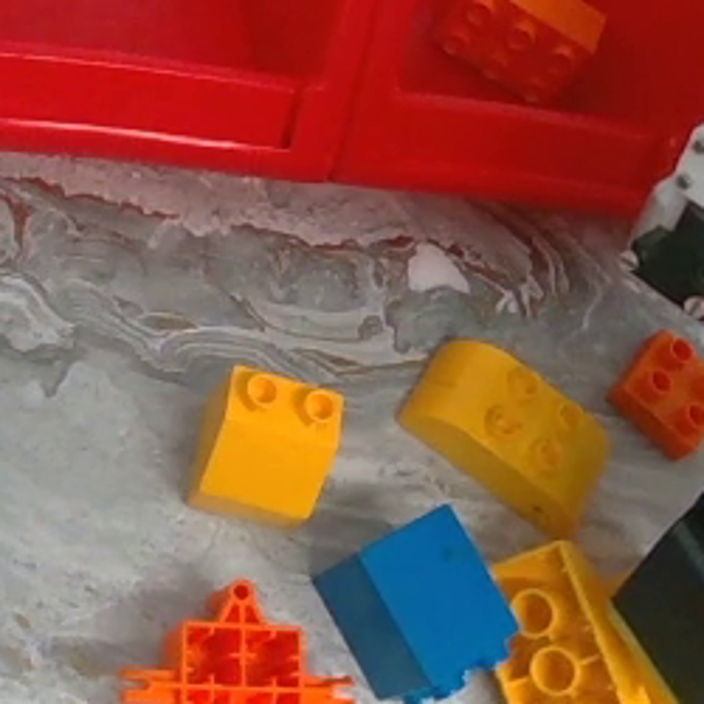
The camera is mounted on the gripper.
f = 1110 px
<question>Is the small blue brick at <415, 604> too wide to fit between the fingers when they open to 2 cm? Write 1 for yes and 0 for no.</question>
<answer>1</answer>
<question>Tell me the move, in the camera's own directions (left/right, up/down, forward/back), that brings the small orange brick at <671, 398> to where the small blue brick at <415, 604> is. Round it.</question>
<answer>10 cm left, then 5 cm down, then 8 cm back</answer>
